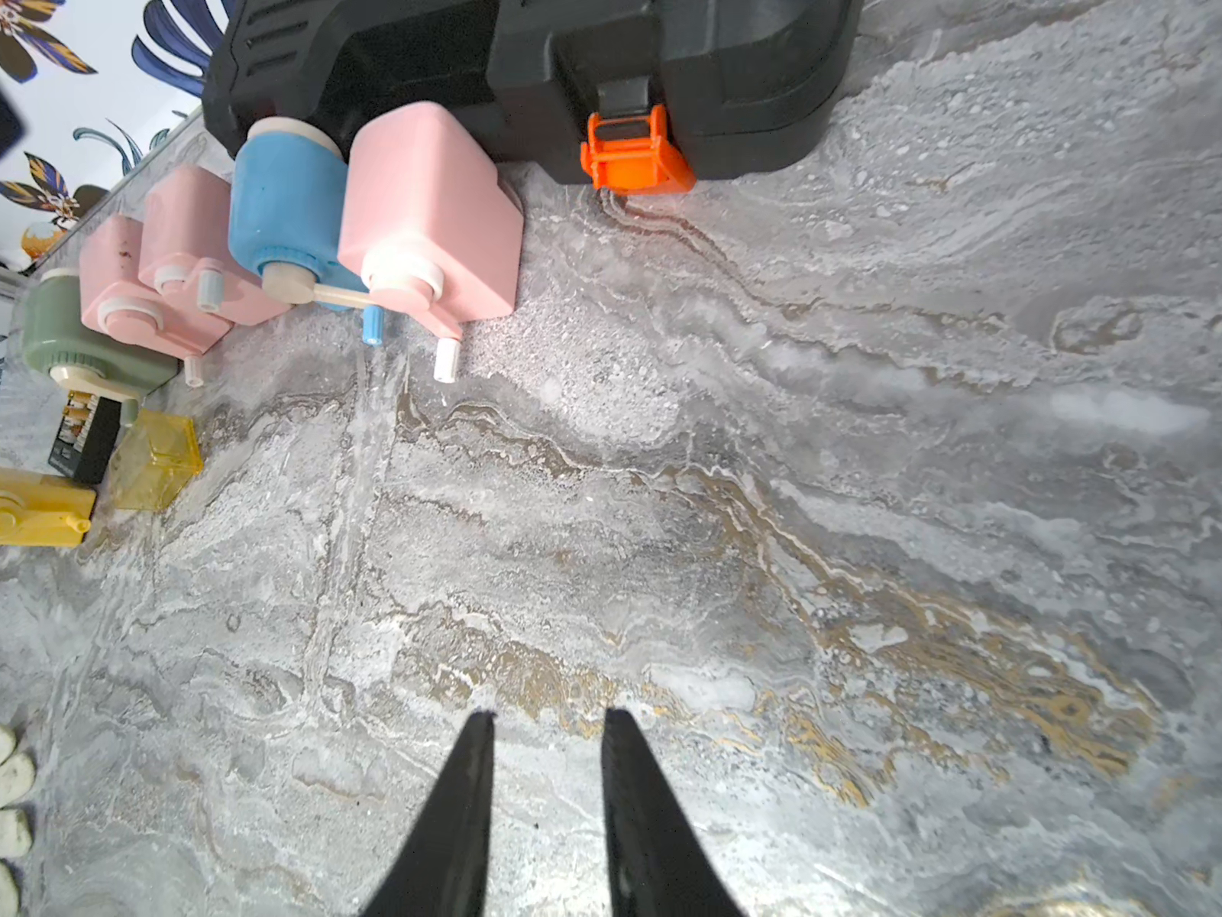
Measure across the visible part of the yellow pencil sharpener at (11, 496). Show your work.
Actual span: about 5.9 cm
Edge pixels: (5, 545), (15, 469)
Span in pixels = sqrt((15 - 5)^2 + (545 - 469)^2) = 77 px
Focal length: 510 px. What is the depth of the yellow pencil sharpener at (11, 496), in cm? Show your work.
Distance from the camera = focal length * actual span / span in pixels = 510 * 5.9 / 77 = 39.1 cm
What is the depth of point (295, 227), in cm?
25.8
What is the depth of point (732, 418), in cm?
20.9
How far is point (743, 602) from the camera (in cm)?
19.5
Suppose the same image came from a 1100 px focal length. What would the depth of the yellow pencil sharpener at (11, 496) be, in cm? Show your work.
Distance from the camera = focal length * actual span / span in pixels = 1100 * 5.9 / 77 = 84.3 cm
